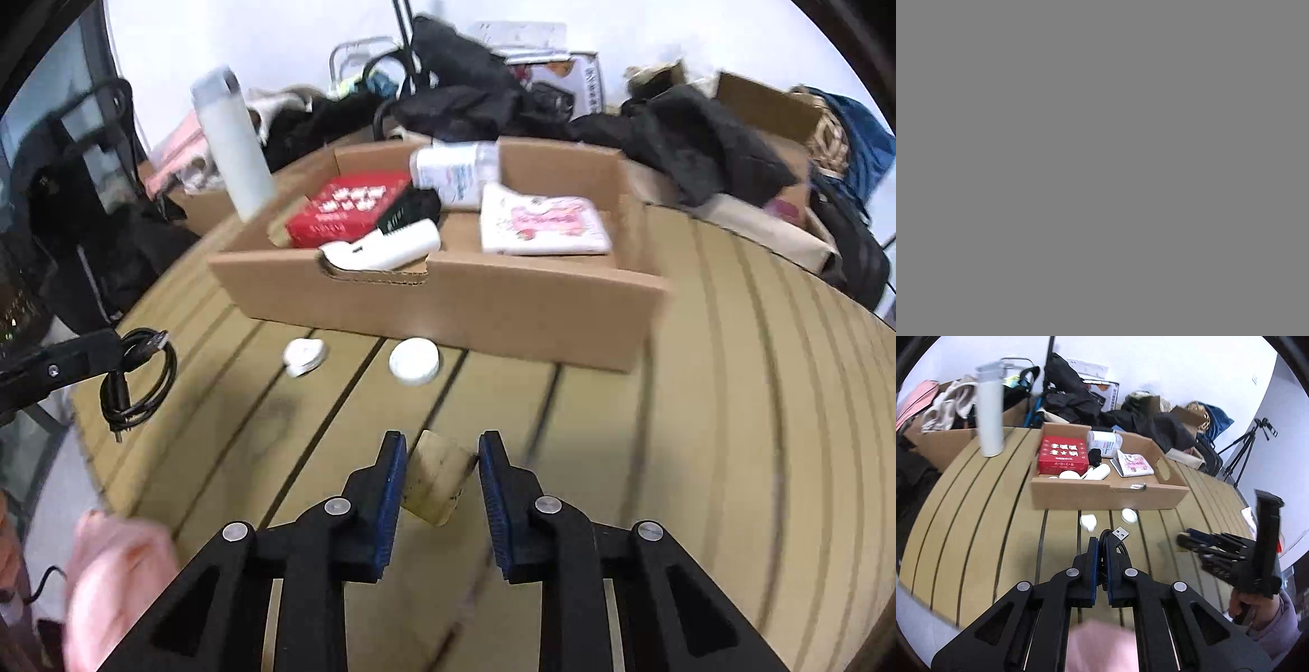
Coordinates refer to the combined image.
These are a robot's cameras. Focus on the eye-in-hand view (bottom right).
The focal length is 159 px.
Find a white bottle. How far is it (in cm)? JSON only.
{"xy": [1103, 443], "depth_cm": 36.8}
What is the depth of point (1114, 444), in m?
0.376
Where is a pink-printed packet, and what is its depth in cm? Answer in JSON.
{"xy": [1135, 464], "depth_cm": 40.4}
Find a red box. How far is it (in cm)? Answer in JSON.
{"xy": [1063, 454], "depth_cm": 31.9}
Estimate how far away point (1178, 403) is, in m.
0.829
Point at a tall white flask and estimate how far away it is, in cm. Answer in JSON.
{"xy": [990, 413], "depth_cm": 23.5}
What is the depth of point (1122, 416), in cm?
70.7
